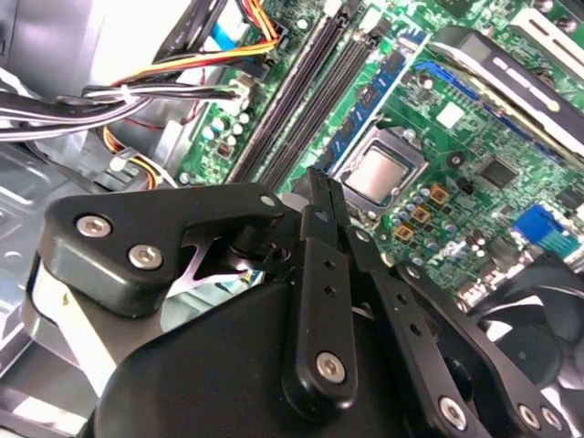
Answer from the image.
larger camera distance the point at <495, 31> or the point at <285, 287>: The point at <495, 31>.
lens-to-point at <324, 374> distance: 0.063 m.
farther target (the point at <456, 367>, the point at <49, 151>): The point at <49, 151>.
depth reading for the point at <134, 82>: 0.183 m.
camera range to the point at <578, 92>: 0.211 m.
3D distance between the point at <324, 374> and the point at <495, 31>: 0.218 m.
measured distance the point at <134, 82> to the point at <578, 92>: 0.251 m.
